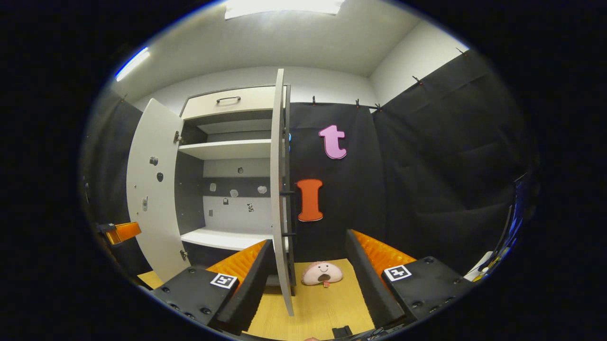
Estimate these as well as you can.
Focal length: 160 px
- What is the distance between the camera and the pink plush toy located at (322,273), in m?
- 0.579 metres
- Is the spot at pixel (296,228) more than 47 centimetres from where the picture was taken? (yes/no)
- Yes
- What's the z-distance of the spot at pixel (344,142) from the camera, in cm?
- 93.4 centimetres
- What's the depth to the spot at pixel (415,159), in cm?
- 68.3 centimetres
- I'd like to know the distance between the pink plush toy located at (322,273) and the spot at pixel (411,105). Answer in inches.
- 46.6 inches
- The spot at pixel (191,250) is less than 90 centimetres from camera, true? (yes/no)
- Yes
